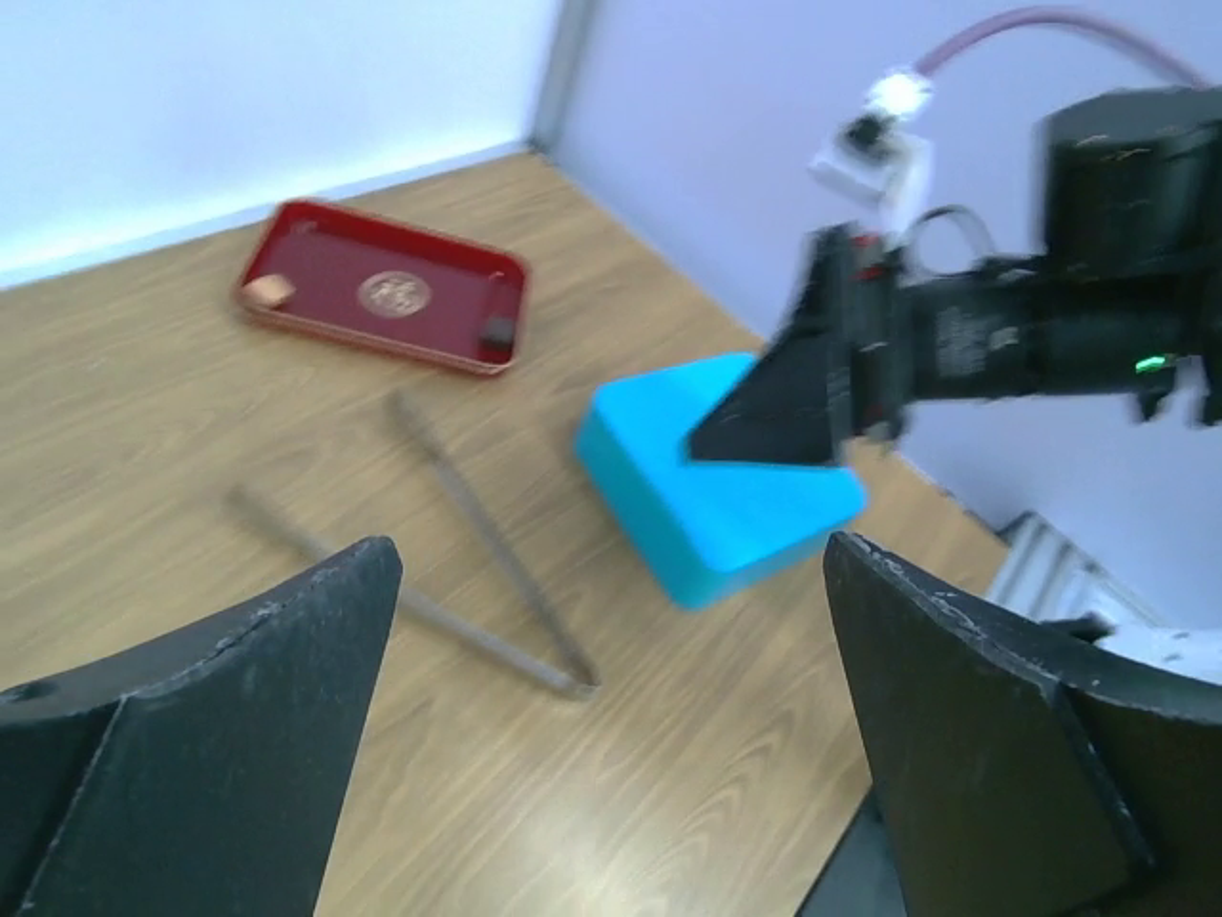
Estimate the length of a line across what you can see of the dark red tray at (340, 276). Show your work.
True size ≈ 23.9 cm
Edge pixels: (254, 255), (523, 316)
Size in pixels = √((523 − 254)² + (316 − 255)²) = 276 px
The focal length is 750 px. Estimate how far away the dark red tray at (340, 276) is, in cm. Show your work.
Depth = focal length × true size / size in pixels = 750 × 23.9 / 276 = 64.9 cm
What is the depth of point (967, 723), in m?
0.090
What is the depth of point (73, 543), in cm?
45.8
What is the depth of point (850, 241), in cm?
30.6
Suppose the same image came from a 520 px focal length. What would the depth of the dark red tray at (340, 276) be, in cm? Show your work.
Depth = focal length × true size / size in pixels = 520 × 23.9 / 276 = 45.0 cm
